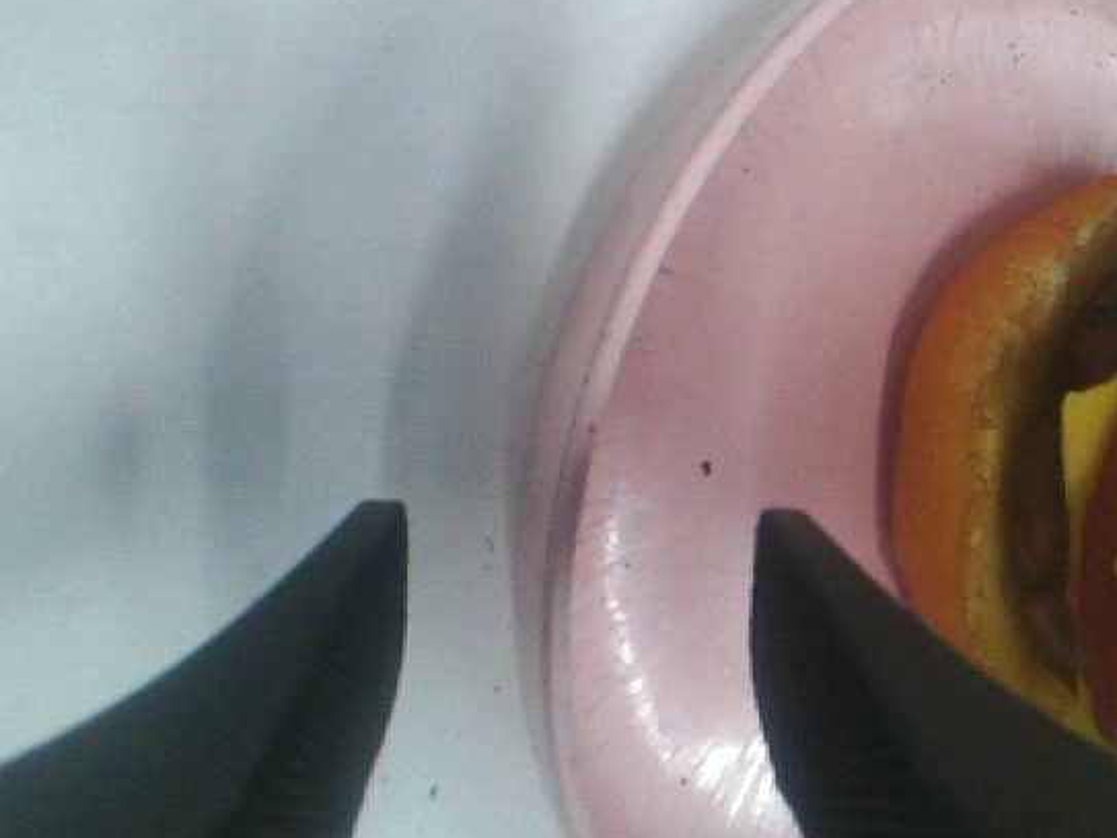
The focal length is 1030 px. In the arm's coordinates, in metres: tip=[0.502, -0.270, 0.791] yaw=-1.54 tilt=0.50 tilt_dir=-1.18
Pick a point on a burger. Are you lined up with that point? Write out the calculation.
Burger: at (1087, 474)
Going straight down, the gripper lands at: (474, 476)
Offset right in the picture ≈ 0.086 m
Offset up in the picture ≈ -0.001 m
Picture right, in the arm's axes = (cos(yaw), sin(yaw)) = (cos(-1.54), sin(-1.54)) = (0.031, -1.000)
Picture up, in the arm's axes = (-sin(yaw), cos(yaw)) = (1.000, 0.031)
Move = offset right × picture right + offset up × picture up = 0.086 × (0.031, -1.000) + (-0.001) × (1.000, 0.031) = (0.002, -0.086) m
Goal = tip + move = (0.502, -0.270) + (0.002, -0.086) = (0.504, -0.356) m
Length of the move = √(0.002² + (-0.086)²) = 0.086 m
Lined up (within 0.02 m)? 0.086 ≥ 0.02, so no
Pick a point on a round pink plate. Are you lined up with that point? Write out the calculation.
Round pink plate: at (797, 163)
Going straight down, the gripper lands at: (474, 476)
Offset right in the picture ≈ 0.054 m
Offset up in the picture ≈ 0.045 m
Picture right, in the arm's axes = (cos(yaw), sin(yaw)) = (cos(-1.54), sin(-1.54)) = (0.031, -1.000)
Picture up, in the arm's axes = (-sin(yaw), cos(yaw)) = (1.000, 0.031)
Move = offset right × picture right + offset up × picture up = 0.054 × (0.031, -1.000) + 0.045 × (1.000, 0.031) = (0.047, -0.053) m
Goal = tip + move = (0.502, -0.270) + (0.047, -0.053) = (0.549, -0.323) m
Length of the move = √(0.047² + (-0.053)²) = 0.071 m
Lined up (within 0.02 m)? 0.071 ≥ 0.02, so no
